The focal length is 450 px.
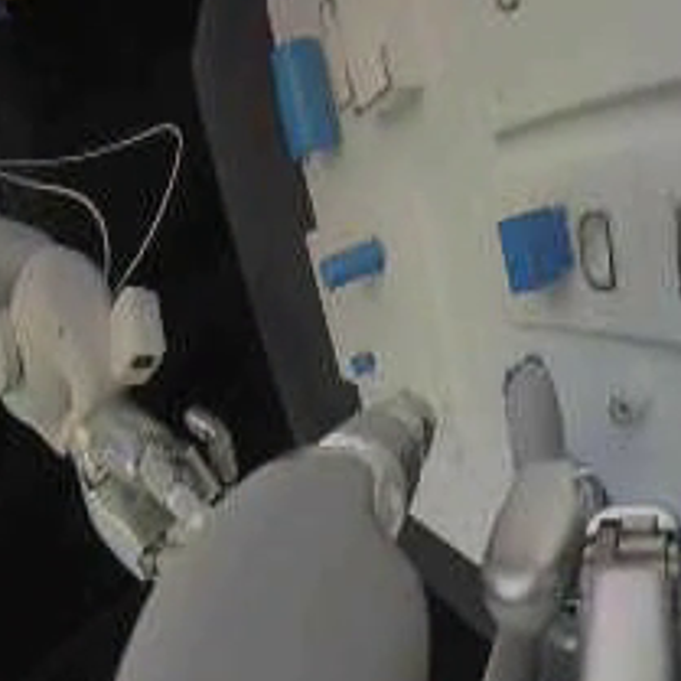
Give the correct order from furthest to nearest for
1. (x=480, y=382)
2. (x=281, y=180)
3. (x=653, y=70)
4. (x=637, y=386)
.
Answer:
1. (x=281, y=180)
2. (x=480, y=382)
3. (x=637, y=386)
4. (x=653, y=70)

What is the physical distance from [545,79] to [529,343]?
93mm

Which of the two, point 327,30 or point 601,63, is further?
point 327,30

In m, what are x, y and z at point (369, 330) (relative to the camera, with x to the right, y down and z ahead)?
(0.020, -0.006, 0.317)

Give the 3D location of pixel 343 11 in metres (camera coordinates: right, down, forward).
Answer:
(-0.005, -0.136, 0.217)

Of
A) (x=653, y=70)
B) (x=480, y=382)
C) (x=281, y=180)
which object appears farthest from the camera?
(x=281, y=180)

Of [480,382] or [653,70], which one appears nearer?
[653,70]

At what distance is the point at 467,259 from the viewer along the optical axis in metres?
0.206

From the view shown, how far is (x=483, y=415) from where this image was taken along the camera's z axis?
23.5cm

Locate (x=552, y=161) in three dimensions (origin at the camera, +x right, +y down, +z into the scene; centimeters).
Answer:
(7.3, -5.6, 14.9)

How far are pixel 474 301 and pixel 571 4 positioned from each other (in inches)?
4.69

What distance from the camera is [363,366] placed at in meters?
0.328

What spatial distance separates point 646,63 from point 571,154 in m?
0.040

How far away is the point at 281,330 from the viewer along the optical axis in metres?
0.542

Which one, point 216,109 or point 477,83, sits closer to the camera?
point 477,83

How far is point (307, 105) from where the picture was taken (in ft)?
0.898

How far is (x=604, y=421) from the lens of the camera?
0.160m

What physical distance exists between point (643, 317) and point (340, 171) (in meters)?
0.214

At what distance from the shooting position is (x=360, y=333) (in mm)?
334

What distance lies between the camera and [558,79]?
5.24 inches

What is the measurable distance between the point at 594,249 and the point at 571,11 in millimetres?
66

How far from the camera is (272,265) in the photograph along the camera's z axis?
0.496 metres

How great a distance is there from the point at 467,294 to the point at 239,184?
379 millimetres
